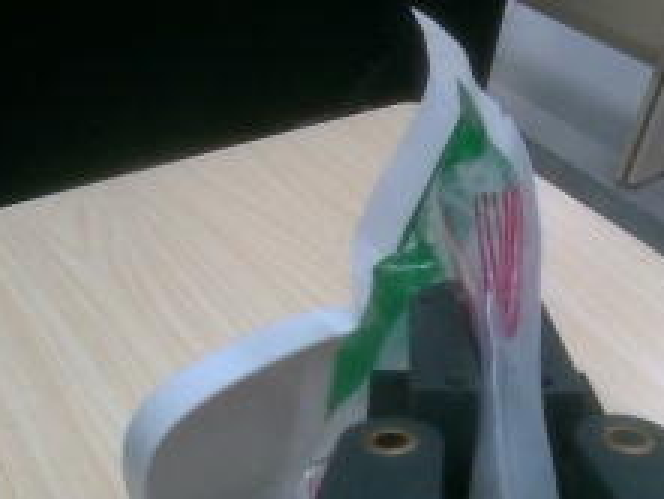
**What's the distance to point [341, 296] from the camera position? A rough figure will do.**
approx. 43 cm

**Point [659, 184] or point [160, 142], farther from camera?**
point [659, 184]

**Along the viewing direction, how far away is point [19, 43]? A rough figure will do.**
approx. 71 cm

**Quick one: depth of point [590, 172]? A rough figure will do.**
approx. 186 cm

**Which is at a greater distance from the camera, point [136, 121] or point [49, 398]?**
point [136, 121]

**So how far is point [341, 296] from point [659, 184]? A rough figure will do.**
approx. 171 cm

